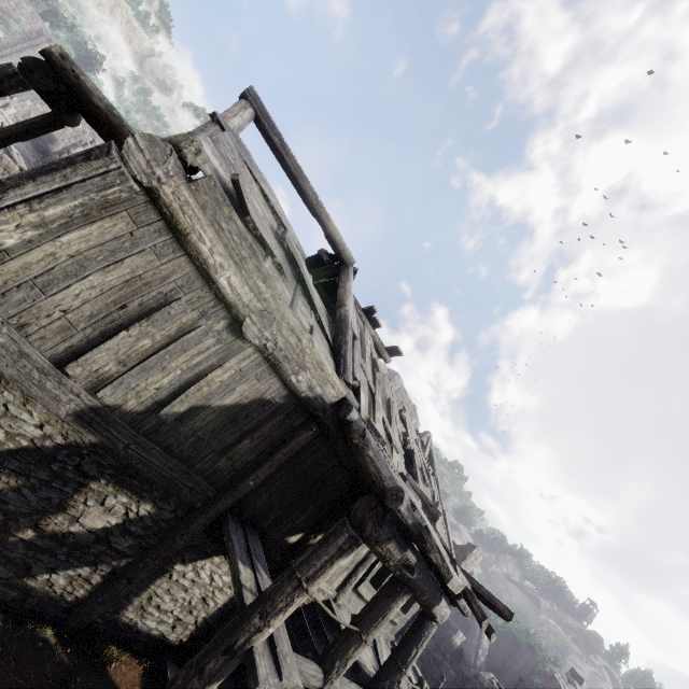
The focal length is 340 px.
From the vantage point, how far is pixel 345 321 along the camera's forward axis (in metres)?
8.27

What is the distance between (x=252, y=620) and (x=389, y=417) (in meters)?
5.73

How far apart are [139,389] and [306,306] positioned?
3.17 meters

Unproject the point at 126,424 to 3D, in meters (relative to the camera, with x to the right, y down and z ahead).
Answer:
(-3.02, 1.11, 4.77)

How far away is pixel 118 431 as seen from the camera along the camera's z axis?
4.71 metres

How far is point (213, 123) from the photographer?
5.71 metres

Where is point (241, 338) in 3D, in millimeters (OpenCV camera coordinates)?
(-1595, -92, 5344)

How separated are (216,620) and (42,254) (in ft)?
23.6

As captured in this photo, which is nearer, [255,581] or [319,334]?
[255,581]

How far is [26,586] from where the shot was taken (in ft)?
15.8

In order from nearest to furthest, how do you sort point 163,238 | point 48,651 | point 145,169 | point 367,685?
point 145,169 < point 163,238 < point 48,651 < point 367,685

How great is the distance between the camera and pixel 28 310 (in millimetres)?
3896

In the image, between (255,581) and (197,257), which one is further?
(255,581)

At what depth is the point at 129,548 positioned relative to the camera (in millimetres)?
5418

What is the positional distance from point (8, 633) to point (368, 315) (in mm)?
10777

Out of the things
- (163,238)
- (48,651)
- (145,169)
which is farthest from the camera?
(48,651)

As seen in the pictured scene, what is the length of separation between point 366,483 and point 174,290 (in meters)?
5.74

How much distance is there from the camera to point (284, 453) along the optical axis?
6.33 metres

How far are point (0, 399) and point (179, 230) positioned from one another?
2837mm

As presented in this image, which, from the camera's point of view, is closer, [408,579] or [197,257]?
[197,257]

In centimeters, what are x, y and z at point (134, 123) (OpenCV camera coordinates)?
(-2459, -2585, 4025)

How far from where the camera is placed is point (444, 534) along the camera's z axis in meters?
11.7

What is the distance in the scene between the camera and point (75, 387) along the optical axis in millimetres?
4305
